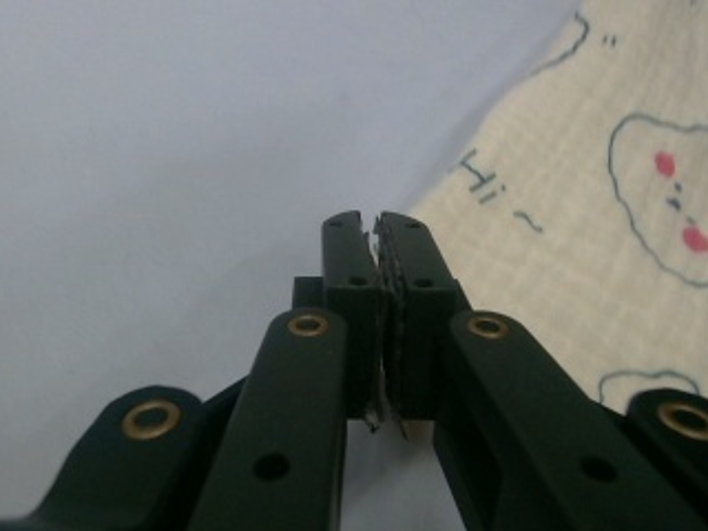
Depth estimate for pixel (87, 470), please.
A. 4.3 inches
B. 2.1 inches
B. 2.1 inches
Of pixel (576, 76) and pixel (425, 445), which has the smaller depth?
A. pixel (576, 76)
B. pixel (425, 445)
B. pixel (425, 445)
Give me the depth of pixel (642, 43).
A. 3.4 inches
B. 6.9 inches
B. 6.9 inches
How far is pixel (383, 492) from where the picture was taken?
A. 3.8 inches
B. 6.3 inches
A. 3.8 inches
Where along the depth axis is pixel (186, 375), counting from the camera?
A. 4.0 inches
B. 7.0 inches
A. 4.0 inches
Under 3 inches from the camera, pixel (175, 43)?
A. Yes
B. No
B. No
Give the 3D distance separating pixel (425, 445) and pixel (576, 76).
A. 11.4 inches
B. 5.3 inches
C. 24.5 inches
B. 5.3 inches
